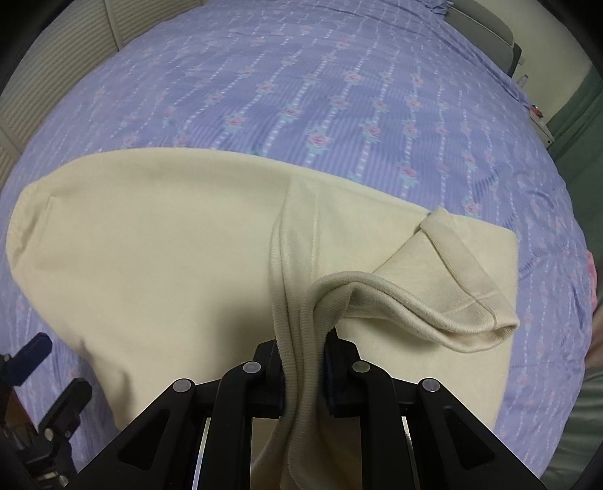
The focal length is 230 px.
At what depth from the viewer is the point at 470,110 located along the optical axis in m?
0.287

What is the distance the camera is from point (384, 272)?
13.8cm

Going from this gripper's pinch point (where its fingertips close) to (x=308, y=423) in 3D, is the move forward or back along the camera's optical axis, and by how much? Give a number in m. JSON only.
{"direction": "back", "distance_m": 0.056}

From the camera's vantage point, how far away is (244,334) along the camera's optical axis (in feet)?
0.492

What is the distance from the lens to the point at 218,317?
15.1 cm

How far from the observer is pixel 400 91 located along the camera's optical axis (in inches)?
10.46

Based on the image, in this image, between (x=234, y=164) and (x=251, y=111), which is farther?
(x=251, y=111)

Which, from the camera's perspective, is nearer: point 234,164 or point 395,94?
point 234,164

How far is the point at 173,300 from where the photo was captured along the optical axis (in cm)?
14.9

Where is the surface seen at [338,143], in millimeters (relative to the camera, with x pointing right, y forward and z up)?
(34, 217, 118)

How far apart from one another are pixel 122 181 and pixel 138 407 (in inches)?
8.25

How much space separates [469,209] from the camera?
0.720 feet

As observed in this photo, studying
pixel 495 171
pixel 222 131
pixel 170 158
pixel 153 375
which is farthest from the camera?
pixel 495 171

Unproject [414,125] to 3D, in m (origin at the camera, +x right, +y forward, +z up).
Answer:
(0.145, 0.246, 0.176)

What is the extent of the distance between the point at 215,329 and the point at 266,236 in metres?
0.078

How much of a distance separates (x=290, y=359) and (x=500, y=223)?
1.007 ft

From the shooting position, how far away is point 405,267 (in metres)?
0.140

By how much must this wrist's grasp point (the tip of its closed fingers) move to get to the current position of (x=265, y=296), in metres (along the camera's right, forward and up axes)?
(-0.028, 0.030, 0.010)

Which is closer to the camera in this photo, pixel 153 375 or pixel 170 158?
pixel 153 375

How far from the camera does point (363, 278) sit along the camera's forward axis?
9.6 cm

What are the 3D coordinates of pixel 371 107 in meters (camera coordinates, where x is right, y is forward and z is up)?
(0.085, 0.244, 0.193)

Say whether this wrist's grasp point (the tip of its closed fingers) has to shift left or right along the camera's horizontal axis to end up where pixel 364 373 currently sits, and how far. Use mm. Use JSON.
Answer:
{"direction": "right", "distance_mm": 20}

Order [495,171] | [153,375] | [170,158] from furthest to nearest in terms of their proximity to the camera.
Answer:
[495,171], [170,158], [153,375]

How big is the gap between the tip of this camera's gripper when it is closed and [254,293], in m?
0.049

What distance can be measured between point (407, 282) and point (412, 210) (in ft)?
0.230

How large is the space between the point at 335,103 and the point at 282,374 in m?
0.285

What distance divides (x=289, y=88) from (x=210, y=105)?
102 mm
